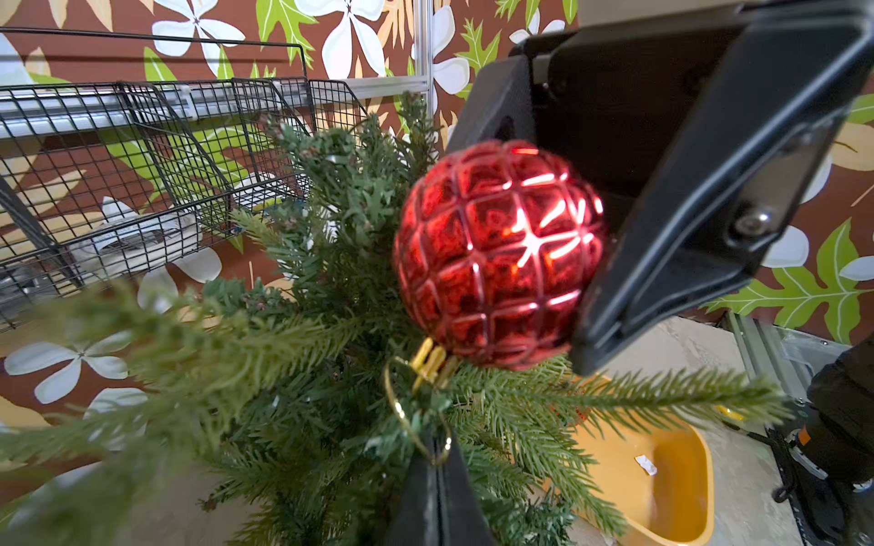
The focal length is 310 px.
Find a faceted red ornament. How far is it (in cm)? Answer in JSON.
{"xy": [499, 243], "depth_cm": 5.9}
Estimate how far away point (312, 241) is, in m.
0.140
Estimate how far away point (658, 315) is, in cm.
8.0
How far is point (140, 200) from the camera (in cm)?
35.3
